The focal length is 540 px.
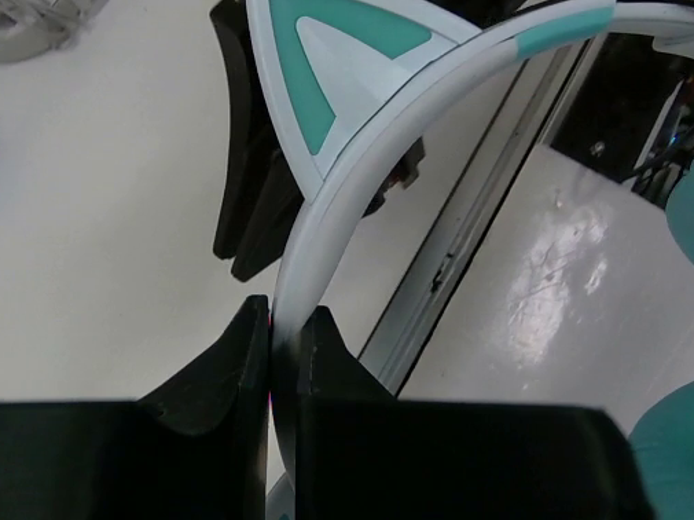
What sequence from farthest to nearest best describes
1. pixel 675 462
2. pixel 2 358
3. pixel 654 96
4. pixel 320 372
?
pixel 654 96 → pixel 2 358 → pixel 675 462 → pixel 320 372

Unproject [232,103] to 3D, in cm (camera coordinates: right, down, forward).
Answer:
(-4.7, -6.4, 21.8)

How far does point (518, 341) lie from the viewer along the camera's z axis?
442 mm

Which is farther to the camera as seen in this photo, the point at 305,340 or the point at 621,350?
the point at 621,350

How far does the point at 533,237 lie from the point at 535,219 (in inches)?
0.62

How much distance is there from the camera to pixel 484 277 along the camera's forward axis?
0.45m

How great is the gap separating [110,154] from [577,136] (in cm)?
41.3

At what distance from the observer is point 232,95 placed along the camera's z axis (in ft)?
0.71

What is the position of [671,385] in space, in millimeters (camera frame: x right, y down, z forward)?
(255, 99, 440)

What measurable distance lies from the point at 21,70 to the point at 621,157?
55.2cm

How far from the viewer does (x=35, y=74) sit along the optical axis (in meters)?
0.49

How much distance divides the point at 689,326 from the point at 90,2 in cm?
59.9

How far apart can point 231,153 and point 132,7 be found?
37.7 centimetres

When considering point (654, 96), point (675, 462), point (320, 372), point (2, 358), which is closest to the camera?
point (320, 372)

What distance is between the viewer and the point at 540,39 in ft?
0.38

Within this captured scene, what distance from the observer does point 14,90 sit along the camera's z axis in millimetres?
482

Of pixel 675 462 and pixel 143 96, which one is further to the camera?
pixel 143 96

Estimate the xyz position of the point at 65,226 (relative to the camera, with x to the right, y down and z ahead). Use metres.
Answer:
(-0.246, -0.029, 0.454)

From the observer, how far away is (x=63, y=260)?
1.465 ft

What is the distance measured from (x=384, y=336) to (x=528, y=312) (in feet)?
0.39

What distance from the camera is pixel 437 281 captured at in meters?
0.46

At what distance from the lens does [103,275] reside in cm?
44.5

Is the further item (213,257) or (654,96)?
(654,96)
